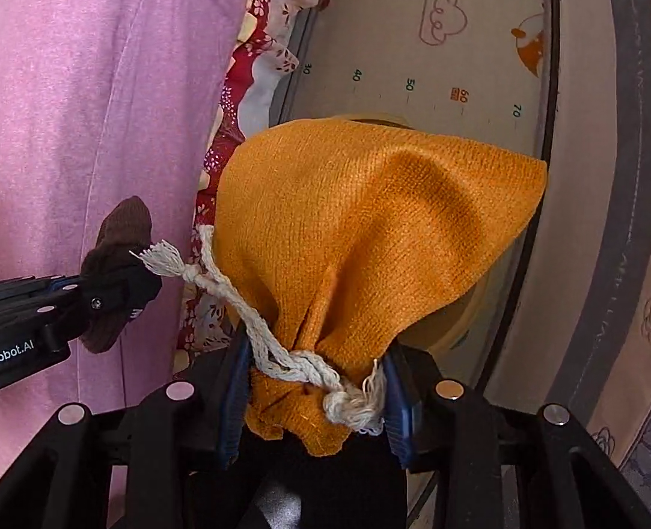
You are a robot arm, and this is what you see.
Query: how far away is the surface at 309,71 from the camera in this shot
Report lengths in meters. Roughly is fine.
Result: Looks like 0.64 meters.
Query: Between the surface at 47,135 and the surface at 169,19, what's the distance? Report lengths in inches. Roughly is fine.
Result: ~6 inches
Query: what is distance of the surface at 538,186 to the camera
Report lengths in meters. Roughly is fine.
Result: Its depth is about 0.10 meters.
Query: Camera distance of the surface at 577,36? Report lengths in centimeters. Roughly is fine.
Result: 38 centimeters.
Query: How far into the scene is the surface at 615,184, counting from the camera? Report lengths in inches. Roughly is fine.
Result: Estimated at 9 inches.
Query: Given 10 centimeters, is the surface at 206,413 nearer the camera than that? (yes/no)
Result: Yes
